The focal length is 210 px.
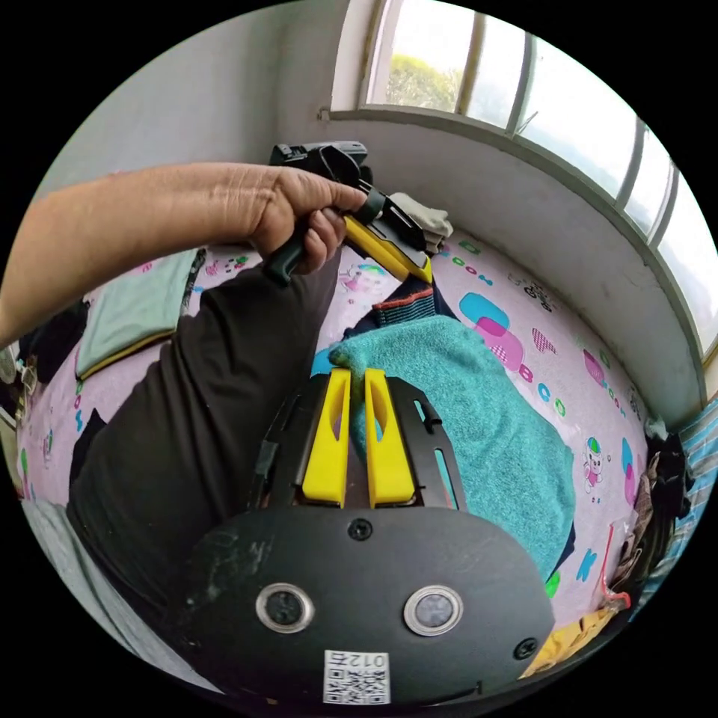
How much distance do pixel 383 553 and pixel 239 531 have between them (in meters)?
0.038

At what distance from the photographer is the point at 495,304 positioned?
543 millimetres

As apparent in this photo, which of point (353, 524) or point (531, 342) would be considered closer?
point (353, 524)

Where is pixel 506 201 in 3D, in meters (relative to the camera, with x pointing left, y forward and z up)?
(-0.624, 0.597, 0.706)

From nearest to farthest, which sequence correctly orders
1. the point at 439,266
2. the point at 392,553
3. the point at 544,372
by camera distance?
1. the point at 392,553
2. the point at 544,372
3. the point at 439,266

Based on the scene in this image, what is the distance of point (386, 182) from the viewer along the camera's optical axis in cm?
86.6

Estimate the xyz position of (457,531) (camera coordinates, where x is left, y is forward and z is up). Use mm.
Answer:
(-26, 42, -44)

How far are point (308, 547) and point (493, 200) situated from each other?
3.727 feet

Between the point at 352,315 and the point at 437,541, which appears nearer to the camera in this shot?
the point at 437,541

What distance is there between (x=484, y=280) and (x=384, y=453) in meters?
0.749

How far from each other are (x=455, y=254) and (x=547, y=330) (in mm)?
429

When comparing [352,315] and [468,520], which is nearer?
[468,520]

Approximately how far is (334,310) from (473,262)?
23.24 inches

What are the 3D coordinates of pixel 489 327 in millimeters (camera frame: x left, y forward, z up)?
(-336, 484, 101)

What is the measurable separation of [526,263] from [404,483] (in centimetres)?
113.0

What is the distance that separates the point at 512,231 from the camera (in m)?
0.672

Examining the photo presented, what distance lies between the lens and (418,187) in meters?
0.796

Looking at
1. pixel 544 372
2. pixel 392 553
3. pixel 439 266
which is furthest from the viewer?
pixel 439 266

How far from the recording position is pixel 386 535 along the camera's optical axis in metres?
0.043

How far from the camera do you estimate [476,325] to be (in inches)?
18.87

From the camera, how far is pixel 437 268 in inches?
23.88

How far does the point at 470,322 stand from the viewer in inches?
19.06

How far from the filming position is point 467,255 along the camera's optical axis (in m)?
0.698
